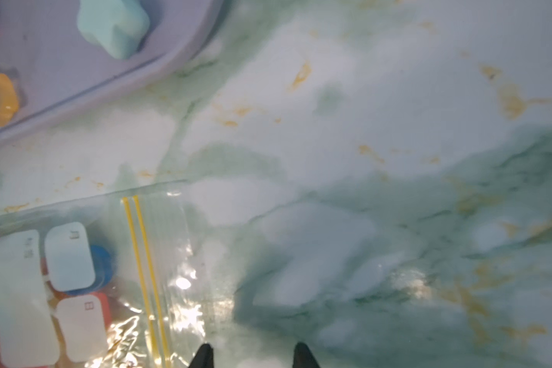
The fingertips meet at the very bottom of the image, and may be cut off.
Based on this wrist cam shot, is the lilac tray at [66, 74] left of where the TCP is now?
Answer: Yes.
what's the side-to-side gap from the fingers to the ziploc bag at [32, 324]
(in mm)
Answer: About 95 mm left.
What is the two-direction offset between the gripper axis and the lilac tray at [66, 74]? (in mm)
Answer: Move 77 mm left and 88 mm up.
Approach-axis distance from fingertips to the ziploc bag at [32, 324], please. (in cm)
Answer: About 1.8 cm, forward only.
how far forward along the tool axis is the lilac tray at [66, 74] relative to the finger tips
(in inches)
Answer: 2.3 in along the approach axis.
